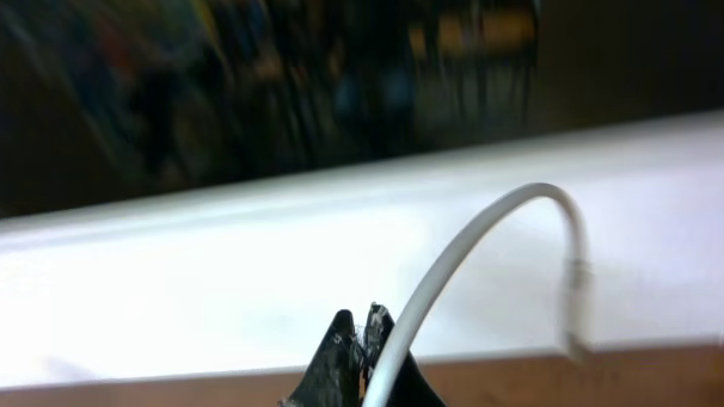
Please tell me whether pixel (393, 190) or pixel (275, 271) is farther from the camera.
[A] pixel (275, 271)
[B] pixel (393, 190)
A
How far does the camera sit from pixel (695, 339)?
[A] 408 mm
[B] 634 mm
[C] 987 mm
B
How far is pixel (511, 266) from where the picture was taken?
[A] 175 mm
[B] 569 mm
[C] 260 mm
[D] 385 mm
B
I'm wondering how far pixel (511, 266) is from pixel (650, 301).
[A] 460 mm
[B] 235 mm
B
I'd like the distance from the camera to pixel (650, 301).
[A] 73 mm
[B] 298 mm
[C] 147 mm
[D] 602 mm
D
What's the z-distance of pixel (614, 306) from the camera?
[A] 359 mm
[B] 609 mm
B
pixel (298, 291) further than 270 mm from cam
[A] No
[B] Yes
B
